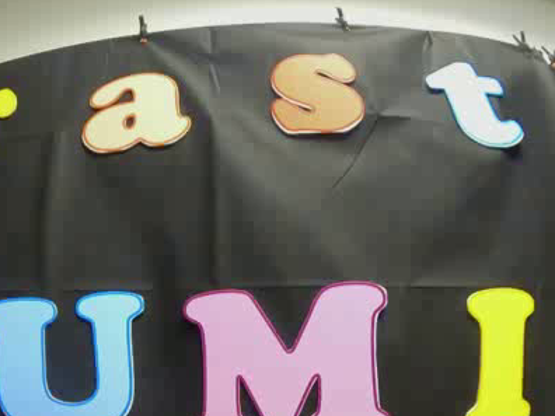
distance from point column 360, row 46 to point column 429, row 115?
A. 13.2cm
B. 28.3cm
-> B.
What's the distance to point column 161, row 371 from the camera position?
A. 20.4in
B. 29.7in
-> B.
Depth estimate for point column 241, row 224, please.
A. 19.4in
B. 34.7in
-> B.
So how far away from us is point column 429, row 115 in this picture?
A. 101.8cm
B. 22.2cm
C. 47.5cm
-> A.
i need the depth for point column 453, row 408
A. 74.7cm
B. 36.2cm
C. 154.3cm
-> A.
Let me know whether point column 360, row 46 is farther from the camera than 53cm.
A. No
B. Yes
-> B.
